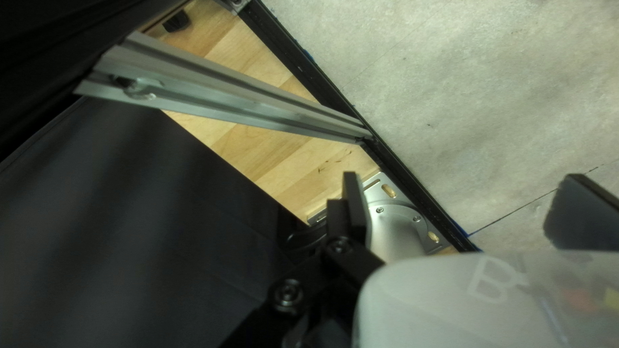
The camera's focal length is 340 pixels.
Operator: hey which is further back, point 171,203 or point 381,284
Robot: point 171,203
Operator: i need the depth for point 242,167
(Unit: m) Round it.
Robot: about 0.42 m
Operator: What distance separates point 405,159 from the camera (m)? Round it.
Robot: about 0.42 m
Operator: Camera-to-point 342,152 range (m)? Round it.
Robot: about 0.42 m
Operator: Work out how far point 174,138 is from the camera's viewpoint. (Unit: m) Round it.
Robot: about 0.45 m
